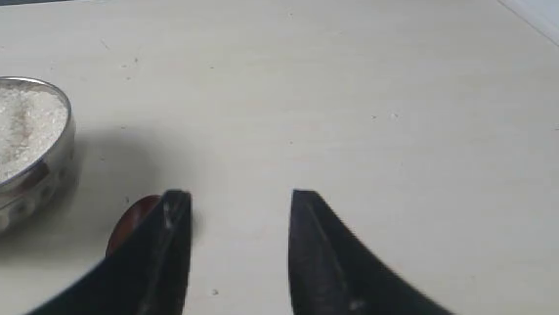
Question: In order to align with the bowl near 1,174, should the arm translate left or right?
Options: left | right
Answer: left

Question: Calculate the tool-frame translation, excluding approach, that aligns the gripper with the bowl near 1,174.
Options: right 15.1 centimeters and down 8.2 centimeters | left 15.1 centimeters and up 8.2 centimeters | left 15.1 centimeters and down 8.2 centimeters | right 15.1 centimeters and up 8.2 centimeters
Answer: left 15.1 centimeters and down 8.2 centimeters

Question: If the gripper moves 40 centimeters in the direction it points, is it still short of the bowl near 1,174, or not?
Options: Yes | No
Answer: No

